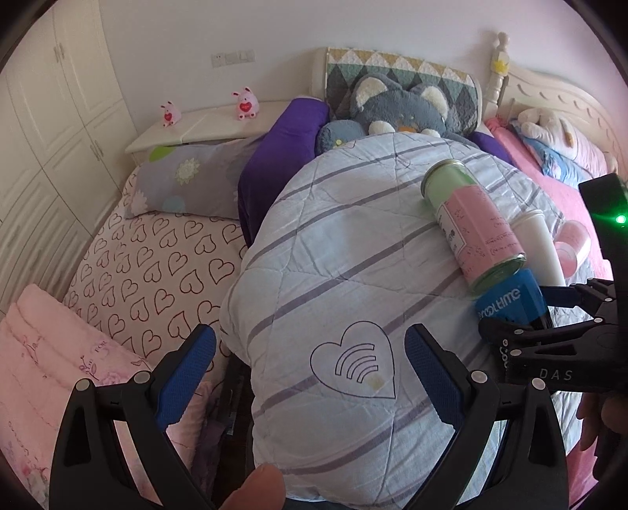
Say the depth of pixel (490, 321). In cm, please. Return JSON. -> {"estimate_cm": 13.7}
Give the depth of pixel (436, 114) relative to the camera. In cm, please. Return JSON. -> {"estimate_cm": 69.4}
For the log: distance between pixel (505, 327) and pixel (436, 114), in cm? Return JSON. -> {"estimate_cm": 88.9}
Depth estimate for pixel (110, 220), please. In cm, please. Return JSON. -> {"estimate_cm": 92.9}
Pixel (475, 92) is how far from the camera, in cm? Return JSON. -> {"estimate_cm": 67.0}
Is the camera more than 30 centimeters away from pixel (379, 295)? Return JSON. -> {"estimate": false}
